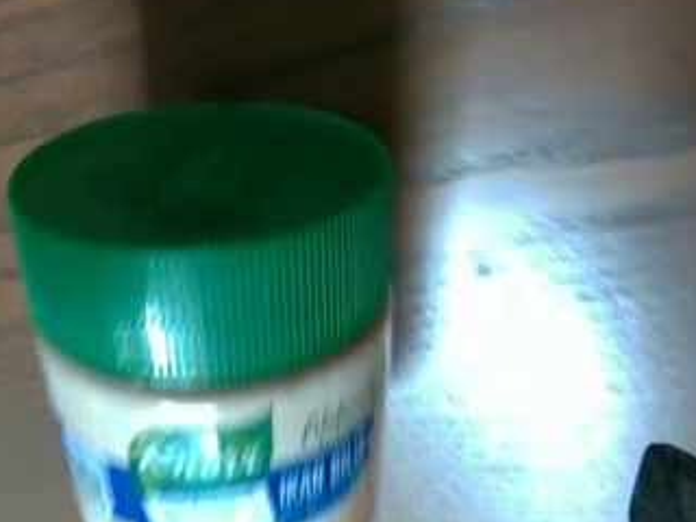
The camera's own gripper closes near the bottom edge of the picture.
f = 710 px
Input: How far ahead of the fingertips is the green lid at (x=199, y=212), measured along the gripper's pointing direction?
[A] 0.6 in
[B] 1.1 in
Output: B
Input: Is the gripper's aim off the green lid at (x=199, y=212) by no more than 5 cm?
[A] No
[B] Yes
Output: B
